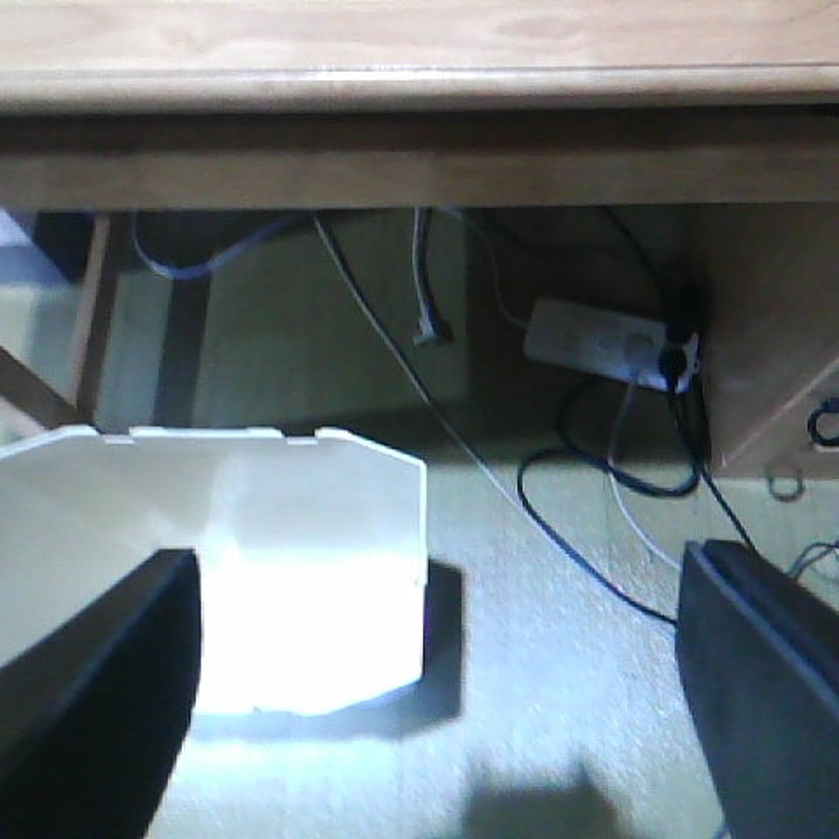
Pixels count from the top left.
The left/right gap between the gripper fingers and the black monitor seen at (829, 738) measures 3.4 centimeters right.
